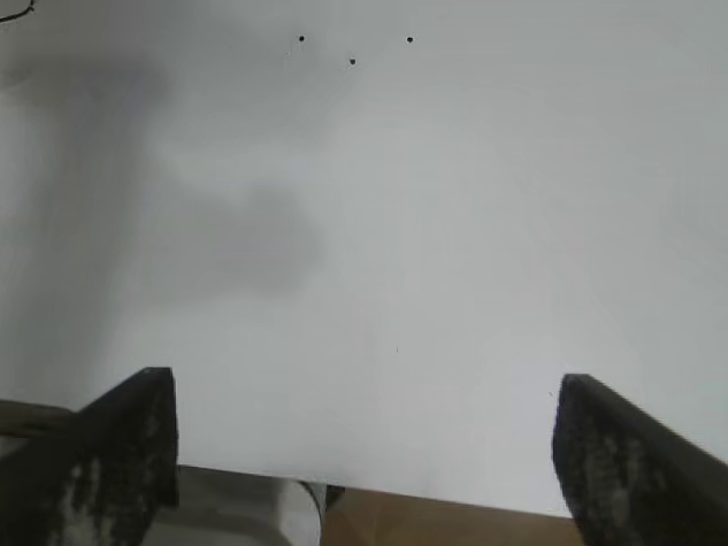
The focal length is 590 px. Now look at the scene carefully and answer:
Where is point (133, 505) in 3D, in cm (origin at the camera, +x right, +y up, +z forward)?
(-3.9, -4.0, 10.3)

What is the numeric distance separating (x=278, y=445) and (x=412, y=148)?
19.0 centimetres

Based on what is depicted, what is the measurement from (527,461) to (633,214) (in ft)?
0.516

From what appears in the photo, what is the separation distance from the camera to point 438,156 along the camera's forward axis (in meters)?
0.361

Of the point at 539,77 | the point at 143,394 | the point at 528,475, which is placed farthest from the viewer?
the point at 539,77

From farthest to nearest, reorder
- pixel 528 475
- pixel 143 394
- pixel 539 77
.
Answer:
pixel 539 77, pixel 528 475, pixel 143 394

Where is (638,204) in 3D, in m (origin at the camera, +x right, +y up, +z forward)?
(0.163, 0.041, 0.350)

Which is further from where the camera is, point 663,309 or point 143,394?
point 663,309

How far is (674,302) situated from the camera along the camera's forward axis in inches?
13.03

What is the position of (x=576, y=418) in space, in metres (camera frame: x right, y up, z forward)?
(0.040, -0.027, 0.112)

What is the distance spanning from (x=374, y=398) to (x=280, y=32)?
0.810 ft

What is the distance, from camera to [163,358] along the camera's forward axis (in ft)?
1.068

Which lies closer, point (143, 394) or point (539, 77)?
point (143, 394)

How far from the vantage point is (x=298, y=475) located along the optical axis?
0.304 metres

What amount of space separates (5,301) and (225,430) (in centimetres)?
14.7

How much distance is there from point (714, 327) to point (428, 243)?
0.534ft

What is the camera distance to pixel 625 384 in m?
0.318

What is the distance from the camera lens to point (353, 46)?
38.8cm

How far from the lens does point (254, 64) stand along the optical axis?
0.383 m

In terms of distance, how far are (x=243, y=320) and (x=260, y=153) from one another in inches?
4.17

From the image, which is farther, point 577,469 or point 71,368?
point 71,368

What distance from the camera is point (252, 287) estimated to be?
1.100 ft

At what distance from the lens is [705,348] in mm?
323
